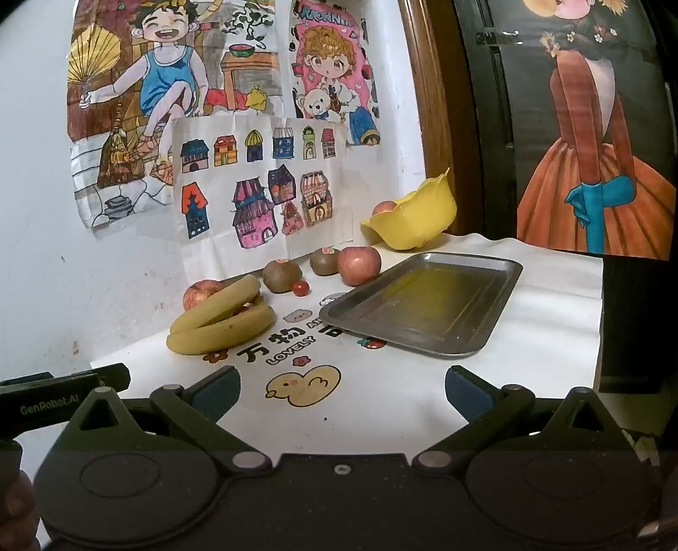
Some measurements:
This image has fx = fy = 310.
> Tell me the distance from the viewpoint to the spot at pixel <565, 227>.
About 77.0 centimetres.
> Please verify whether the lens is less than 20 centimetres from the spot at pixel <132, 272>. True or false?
False.
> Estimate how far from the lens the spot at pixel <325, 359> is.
About 31.7 centimetres.
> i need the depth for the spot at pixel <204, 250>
About 44.5 centimetres.
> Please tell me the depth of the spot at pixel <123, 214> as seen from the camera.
About 34.5 centimetres.
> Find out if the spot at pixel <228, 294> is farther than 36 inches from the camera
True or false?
False.
